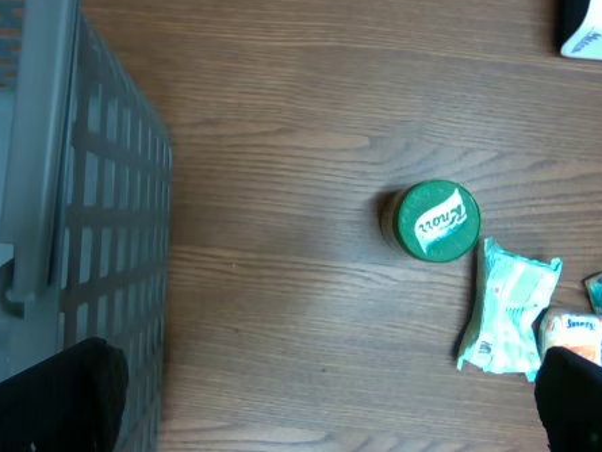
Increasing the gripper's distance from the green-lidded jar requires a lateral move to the left.
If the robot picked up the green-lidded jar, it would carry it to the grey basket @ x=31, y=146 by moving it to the left in the frame.
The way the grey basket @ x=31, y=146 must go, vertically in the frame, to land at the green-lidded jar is down.
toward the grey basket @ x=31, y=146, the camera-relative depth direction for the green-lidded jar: closer
